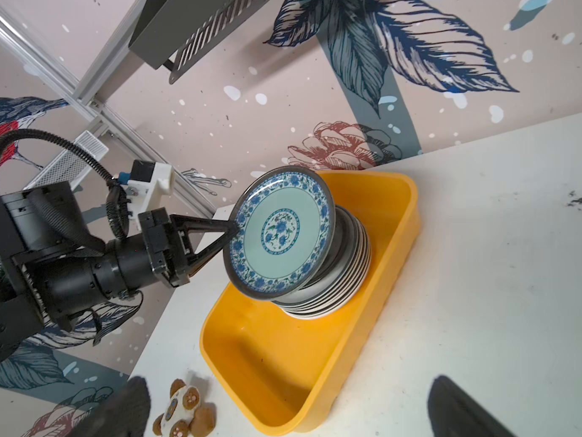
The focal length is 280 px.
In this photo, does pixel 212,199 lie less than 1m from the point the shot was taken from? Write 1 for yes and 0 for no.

1

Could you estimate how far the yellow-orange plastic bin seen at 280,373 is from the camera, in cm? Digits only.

40.4

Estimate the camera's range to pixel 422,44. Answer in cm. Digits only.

40.7

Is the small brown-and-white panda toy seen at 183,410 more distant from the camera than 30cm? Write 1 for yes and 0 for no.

1

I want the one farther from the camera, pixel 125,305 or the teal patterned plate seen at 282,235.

pixel 125,305

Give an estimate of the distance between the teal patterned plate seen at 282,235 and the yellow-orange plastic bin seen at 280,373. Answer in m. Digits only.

0.206

